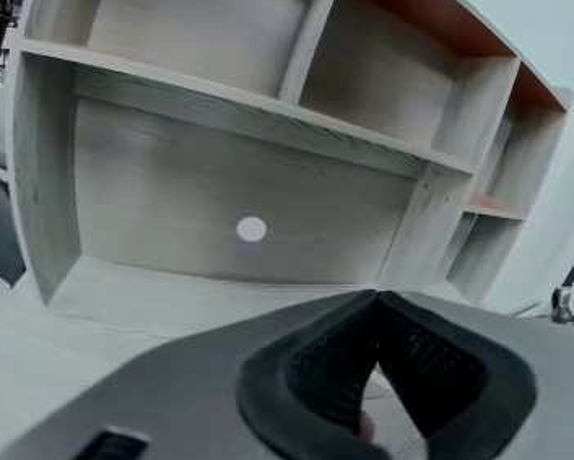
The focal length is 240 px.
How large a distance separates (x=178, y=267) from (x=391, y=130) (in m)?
0.466

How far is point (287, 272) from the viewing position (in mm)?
522

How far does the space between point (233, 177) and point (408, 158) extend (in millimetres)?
312

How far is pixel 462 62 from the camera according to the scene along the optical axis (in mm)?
310

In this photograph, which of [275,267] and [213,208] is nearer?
[213,208]

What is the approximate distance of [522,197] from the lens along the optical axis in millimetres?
389

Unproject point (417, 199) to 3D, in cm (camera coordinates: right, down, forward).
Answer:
(25.8, -5.6, 44.4)

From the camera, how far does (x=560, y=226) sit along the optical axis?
73.5 cm

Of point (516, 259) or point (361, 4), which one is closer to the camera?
point (361, 4)

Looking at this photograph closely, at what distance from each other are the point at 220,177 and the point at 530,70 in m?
0.562

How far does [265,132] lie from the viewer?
35.8 cm

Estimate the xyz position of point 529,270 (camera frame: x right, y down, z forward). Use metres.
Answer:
(1.130, 0.275, 0.826)

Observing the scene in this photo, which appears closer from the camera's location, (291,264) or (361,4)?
(361,4)

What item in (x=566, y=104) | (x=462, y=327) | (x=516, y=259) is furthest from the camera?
(x=516, y=259)

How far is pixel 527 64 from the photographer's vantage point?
20.4 cm

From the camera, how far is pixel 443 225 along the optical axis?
37.1 centimetres

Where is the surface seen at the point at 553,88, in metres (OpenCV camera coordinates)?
(0.488, -0.255, 0.225)

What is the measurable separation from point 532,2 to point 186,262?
38.54 inches

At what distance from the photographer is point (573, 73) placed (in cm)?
31.3

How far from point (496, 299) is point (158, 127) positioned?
51.71 inches

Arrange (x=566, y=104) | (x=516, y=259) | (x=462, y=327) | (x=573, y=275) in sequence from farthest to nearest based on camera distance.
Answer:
1. (x=573, y=275)
2. (x=516, y=259)
3. (x=566, y=104)
4. (x=462, y=327)

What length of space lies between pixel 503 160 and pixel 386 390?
588mm

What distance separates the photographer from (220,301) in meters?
0.456
